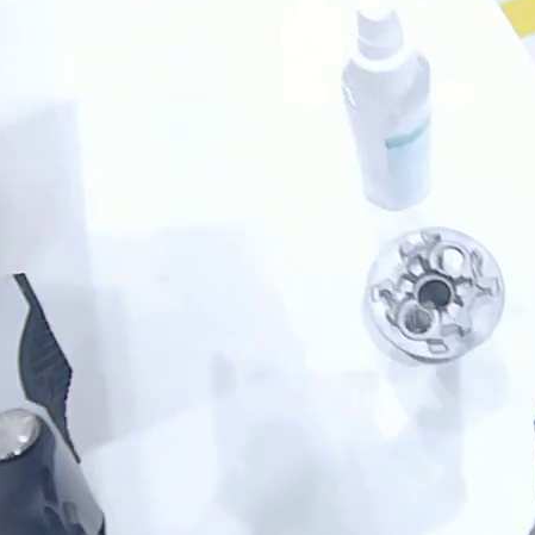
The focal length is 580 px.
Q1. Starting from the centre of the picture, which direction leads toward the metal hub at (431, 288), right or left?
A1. Right

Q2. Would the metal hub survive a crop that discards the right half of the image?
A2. No

